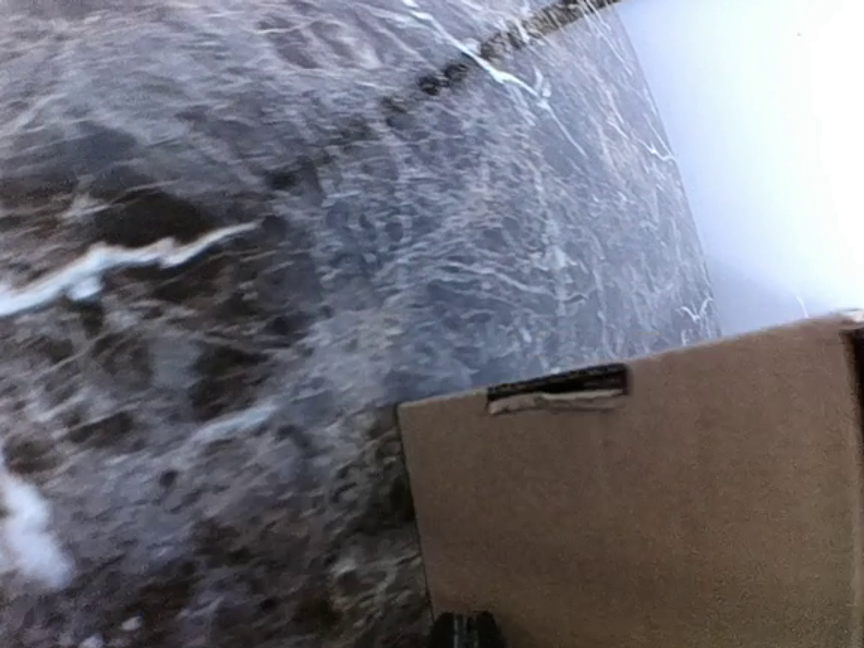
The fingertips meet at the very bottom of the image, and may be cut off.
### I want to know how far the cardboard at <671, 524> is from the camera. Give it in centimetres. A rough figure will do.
Approximately 7 centimetres

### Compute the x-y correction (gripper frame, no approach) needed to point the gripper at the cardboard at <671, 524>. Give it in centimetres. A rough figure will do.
Right: 3 centimetres / up: 4 centimetres

